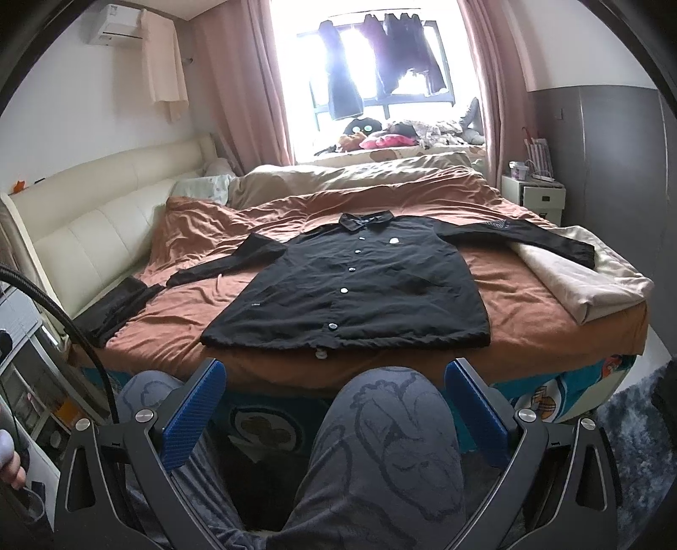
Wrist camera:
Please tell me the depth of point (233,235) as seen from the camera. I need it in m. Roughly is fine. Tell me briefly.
About 1.18 m.
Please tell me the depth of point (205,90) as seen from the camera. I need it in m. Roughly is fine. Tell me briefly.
About 1.52 m.
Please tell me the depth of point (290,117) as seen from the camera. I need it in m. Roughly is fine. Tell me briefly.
About 1.74 m.
